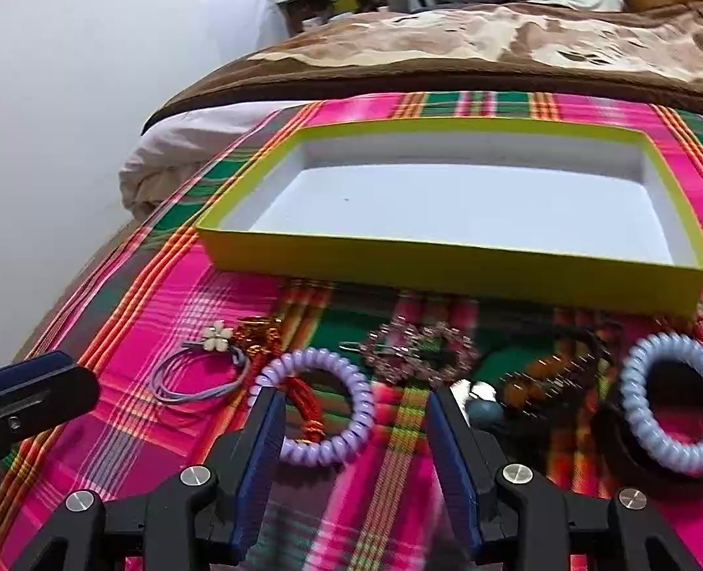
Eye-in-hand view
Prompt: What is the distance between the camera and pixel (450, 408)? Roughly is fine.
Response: Approx. 101 mm.

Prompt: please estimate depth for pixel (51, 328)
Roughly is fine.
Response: Approx. 255 mm.

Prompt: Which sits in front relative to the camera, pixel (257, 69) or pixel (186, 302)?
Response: Pixel (186, 302).

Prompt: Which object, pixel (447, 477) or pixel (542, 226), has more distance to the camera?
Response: Pixel (542, 226).

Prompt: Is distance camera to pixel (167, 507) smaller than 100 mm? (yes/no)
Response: Yes.

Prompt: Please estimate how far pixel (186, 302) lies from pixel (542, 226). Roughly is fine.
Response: Approx. 219 mm.

